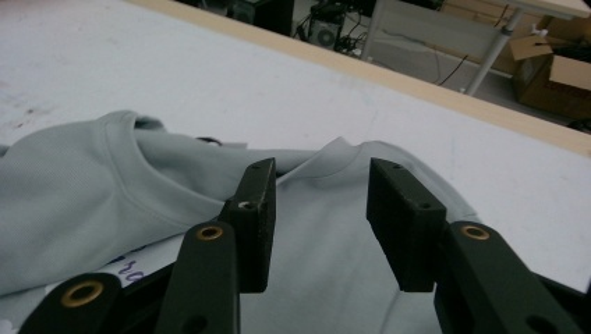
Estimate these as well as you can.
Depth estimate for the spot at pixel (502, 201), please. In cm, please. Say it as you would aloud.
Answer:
Twenty-two centimetres.
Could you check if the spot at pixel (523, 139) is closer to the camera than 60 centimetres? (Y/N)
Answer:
Y.
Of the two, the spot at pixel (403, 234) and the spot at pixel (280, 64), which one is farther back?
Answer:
The spot at pixel (280, 64).
